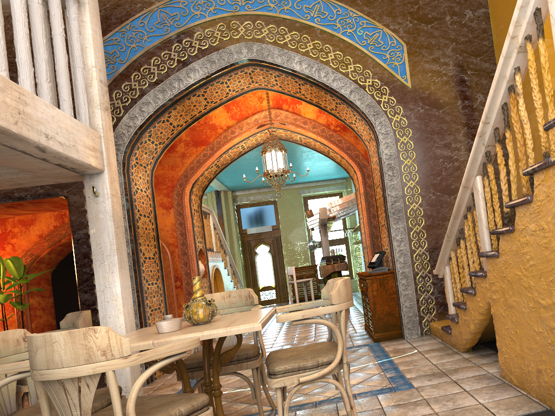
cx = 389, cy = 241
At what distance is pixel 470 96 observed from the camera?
7.25m

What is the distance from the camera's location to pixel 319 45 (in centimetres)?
691

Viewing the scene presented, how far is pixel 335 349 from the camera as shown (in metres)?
3.38

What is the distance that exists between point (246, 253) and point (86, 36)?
43.9 feet

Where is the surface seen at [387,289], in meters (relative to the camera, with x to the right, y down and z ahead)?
(-0.01, 0.73, 6.99)

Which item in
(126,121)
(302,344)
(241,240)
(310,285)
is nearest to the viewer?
(126,121)

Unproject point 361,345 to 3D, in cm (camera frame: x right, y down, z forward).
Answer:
(-38, 156, 685)

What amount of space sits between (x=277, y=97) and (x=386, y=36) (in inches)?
135

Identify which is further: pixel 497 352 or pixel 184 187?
pixel 184 187

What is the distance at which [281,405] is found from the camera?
3.09 m

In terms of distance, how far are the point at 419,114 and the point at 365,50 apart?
1273mm

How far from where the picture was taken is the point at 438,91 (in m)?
7.17

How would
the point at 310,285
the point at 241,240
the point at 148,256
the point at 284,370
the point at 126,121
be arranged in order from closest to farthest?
the point at 284,370 → the point at 126,121 → the point at 148,256 → the point at 310,285 → the point at 241,240

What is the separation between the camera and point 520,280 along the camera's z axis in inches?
143

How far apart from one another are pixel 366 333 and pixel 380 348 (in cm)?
144

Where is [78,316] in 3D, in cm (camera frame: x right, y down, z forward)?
(-333, 81, 498)

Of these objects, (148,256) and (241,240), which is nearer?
(148,256)

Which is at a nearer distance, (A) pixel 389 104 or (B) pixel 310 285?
(A) pixel 389 104

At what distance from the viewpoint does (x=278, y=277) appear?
691 inches

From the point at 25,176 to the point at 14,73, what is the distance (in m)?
3.28

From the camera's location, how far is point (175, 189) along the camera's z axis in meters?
9.53

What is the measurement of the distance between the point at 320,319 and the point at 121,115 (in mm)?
5203

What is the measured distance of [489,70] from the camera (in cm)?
732
